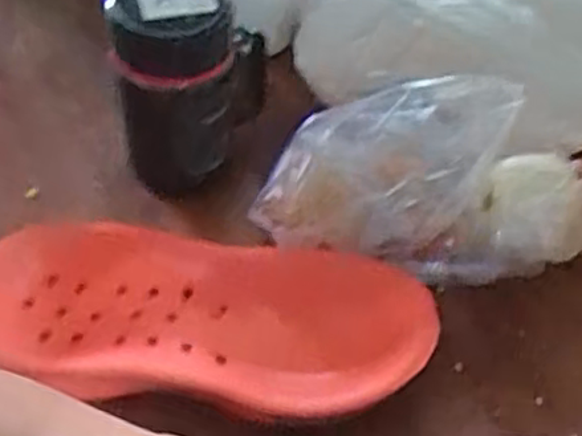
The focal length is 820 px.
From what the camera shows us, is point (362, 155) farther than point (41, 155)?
No

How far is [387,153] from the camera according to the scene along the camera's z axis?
550 millimetres

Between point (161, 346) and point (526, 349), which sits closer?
point (161, 346)

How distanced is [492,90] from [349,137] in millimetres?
100

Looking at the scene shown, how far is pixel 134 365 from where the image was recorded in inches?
18.63

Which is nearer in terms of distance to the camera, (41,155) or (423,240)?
(423,240)

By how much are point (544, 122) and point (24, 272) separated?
370 mm

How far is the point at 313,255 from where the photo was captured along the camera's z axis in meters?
0.525

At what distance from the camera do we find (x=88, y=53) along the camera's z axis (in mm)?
717

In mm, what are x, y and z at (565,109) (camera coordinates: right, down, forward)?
(197, -78, 581)

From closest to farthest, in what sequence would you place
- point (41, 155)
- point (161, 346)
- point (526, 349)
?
point (161, 346) → point (526, 349) → point (41, 155)

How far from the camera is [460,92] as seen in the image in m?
0.548

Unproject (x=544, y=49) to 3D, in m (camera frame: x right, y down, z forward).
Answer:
(0.178, -0.118, 0.570)

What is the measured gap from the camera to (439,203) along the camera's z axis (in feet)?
1.778

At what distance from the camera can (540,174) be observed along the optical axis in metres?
0.532

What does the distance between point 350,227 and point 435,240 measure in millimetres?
58

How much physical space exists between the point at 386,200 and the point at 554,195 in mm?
107

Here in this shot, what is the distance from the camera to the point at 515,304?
54.2 cm

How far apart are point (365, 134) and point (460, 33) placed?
0.374 feet

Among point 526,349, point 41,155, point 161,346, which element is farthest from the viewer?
point 41,155

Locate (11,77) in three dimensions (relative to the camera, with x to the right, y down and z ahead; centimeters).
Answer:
(-22.8, -11.5, 67.9)

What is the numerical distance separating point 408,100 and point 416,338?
16.1 cm

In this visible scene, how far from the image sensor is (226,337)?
1.630 feet
